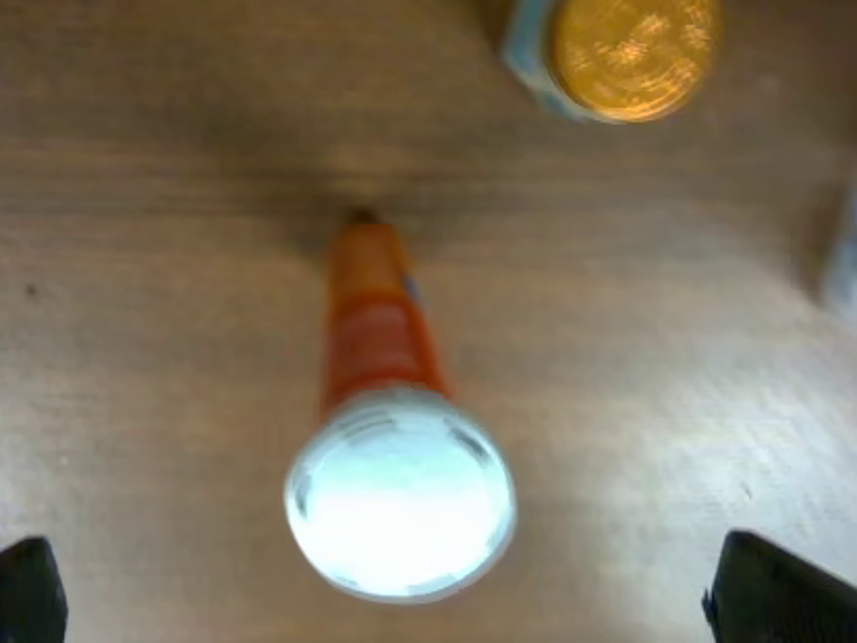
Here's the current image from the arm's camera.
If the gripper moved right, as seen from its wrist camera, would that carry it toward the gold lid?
yes
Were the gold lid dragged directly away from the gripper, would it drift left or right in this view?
right
